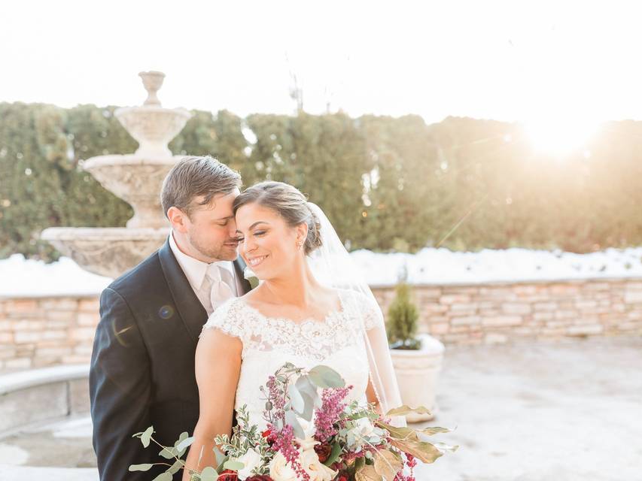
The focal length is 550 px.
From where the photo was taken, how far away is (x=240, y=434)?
1.64m

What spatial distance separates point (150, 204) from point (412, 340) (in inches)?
113

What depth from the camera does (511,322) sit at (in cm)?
805

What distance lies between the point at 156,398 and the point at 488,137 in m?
9.03

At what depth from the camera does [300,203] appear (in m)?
2.23

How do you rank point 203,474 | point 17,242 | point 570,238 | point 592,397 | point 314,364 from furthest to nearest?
1. point 570,238
2. point 17,242
3. point 592,397
4. point 314,364
5. point 203,474

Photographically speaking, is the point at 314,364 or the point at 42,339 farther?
the point at 42,339

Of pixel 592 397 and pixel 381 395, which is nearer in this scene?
pixel 381 395

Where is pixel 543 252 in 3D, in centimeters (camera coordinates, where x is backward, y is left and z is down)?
(-1046, -414, 23)

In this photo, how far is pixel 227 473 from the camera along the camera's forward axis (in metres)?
1.57

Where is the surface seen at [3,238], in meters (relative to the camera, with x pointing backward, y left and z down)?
(-8.41, 4.89, -0.03)

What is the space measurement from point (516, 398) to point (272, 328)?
4.48 metres

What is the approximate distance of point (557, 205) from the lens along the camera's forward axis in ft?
34.7

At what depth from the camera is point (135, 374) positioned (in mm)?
2127

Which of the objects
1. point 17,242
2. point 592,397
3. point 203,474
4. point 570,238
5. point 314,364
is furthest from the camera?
point 570,238

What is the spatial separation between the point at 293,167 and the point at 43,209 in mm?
3841

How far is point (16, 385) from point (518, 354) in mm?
6048

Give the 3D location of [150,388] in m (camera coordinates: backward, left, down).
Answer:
(-2.19, 0.68, 0.59)

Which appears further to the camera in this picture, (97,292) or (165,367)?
(97,292)

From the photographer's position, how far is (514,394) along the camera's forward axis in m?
5.94

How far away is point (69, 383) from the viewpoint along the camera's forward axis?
15.2 ft

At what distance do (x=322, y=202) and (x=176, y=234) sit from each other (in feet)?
21.7

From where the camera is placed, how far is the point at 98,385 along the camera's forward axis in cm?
212
